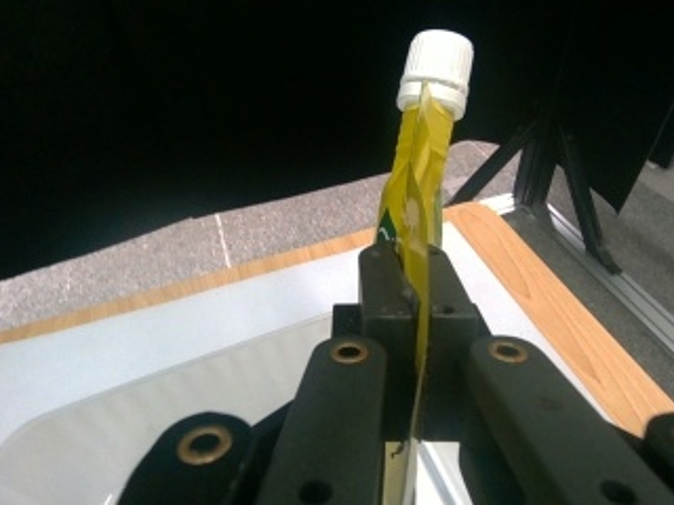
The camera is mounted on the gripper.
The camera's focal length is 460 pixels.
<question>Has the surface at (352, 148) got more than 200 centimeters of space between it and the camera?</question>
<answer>no</answer>
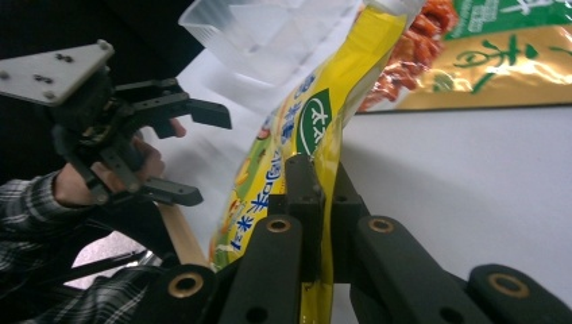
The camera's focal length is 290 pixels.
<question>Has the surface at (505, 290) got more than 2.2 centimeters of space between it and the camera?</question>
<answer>yes</answer>
